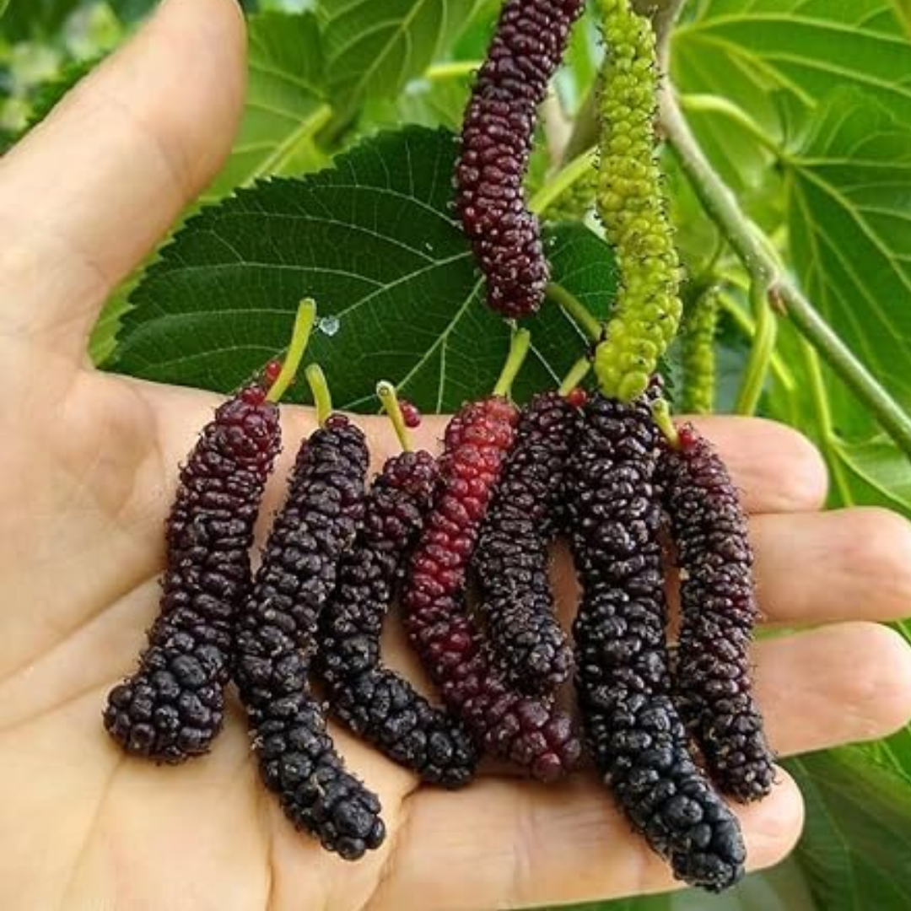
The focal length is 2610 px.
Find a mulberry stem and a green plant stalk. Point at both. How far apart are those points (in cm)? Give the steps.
Mulberry stem: pixel (395, 412), depth ≈ 48.3 cm
Green plant stalk: pixel (758, 350), depth ≈ 50.7 cm
Offset across the image ≈ 7.1 cm
Depth offset = 50.7 − 48.3 = 2.4 cm
Total distance = √(offset across the image² + depth offset²) = √(7.1² + 2.4²) = 7.5 cm
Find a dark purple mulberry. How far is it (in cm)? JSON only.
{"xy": [638, 649], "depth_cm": 46.0}
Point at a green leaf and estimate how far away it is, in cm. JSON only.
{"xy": [351, 281], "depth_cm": 50.9}
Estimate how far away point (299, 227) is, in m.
0.507
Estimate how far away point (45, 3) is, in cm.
58.8
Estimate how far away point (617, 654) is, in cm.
45.9
